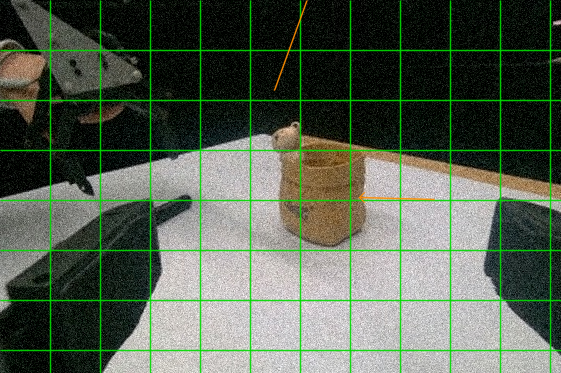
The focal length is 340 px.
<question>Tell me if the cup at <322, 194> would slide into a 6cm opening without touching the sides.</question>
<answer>No.</answer>
